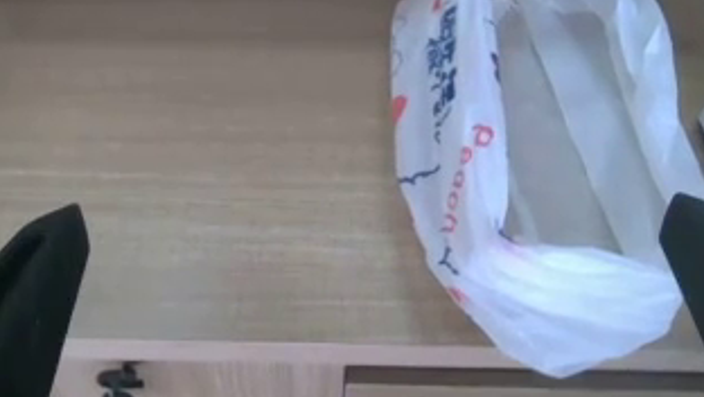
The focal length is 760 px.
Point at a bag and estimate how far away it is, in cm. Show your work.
Position in the image: (544, 154)
Endpoints: (400, 187), (677, 115)
Size in the image = √((677 - 400)² + (187 - 115)²) = 286 px
True size ≈ 18.6 cm
Depth = focal length · true size / size in the image = 760 · 18.6 / 286 = 49.4 cm
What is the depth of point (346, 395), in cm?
54.8
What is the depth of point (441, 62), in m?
0.47
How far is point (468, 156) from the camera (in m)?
0.40
